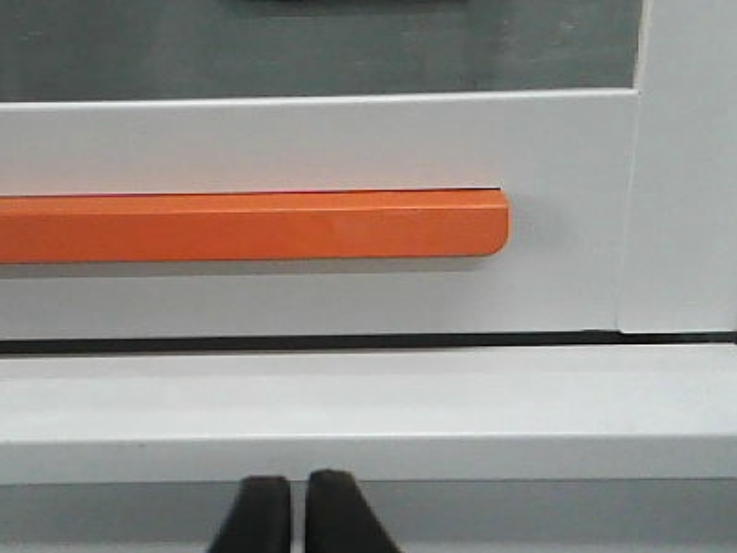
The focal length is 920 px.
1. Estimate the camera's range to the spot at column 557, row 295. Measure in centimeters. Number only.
40.8
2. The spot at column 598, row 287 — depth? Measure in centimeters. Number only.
40.8
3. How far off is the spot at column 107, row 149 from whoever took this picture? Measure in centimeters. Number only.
37.0
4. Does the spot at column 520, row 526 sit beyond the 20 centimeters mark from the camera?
Yes.
